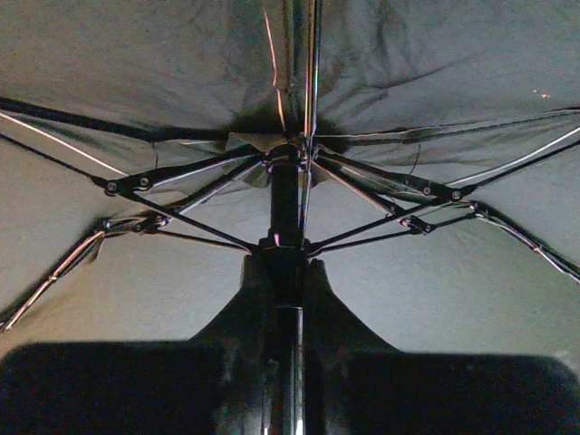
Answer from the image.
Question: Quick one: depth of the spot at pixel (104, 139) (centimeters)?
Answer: 20.1 centimeters

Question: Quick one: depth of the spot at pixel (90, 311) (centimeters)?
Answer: 26.1 centimeters

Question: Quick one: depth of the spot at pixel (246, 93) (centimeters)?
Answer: 18.4 centimeters

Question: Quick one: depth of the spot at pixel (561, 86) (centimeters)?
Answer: 18.8 centimeters

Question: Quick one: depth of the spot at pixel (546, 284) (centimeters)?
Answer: 27.5 centimeters

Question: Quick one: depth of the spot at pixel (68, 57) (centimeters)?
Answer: 17.8 centimeters

